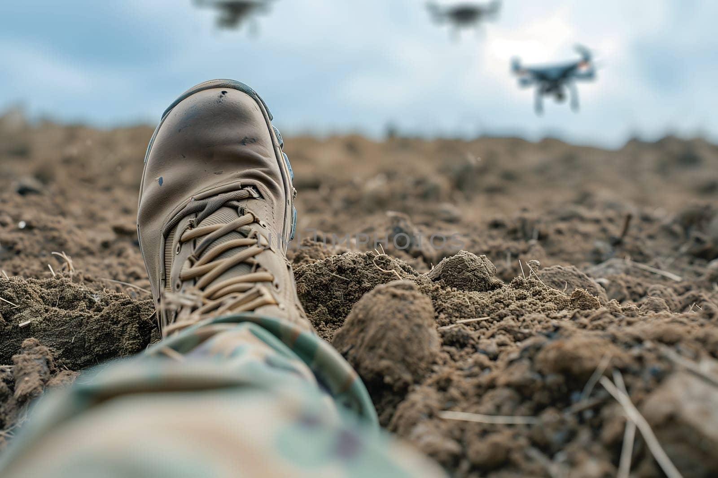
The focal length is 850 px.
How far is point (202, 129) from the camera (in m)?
0.790
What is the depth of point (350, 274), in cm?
70.7
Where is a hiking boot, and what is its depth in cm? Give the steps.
Position in the image: (217, 211)
Endpoints: (212, 82), (223, 314)
Size in the image = sqrt((223 - 212)^2 + (314 - 82)^2) = 232 px
Actual size: about 20.6 cm
Depth = focal length * actual size / size in the image = 850 * 20.6 / 232 = 75.5 cm
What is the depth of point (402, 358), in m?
0.547
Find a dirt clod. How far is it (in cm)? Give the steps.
Position in the image: (391, 340)
Endpoints: (380, 417), (398, 281)
Size in the image = sqrt((398 - 380)^2 + (417 - 281)^2) = 137 px
Actual size: about 9.0 cm
Depth = focal length * actual size / size in the image = 850 * 9.0 / 137 = 55.8 cm
